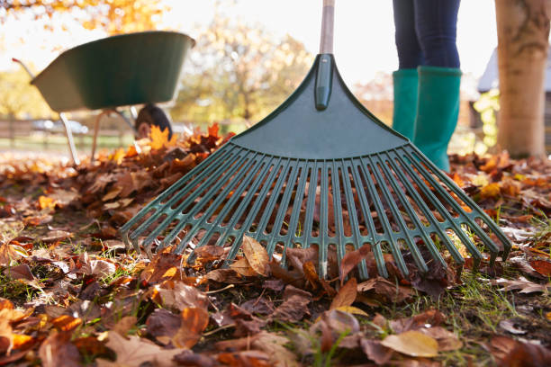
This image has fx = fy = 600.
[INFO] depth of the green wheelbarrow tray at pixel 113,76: 2.62 m
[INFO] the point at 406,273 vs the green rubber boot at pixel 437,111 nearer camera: the point at 406,273
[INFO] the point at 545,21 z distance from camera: 3.40 m
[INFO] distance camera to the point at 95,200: 1.98 m
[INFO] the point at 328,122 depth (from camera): 1.46 m
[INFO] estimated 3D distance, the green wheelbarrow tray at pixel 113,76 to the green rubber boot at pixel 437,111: 1.48 m
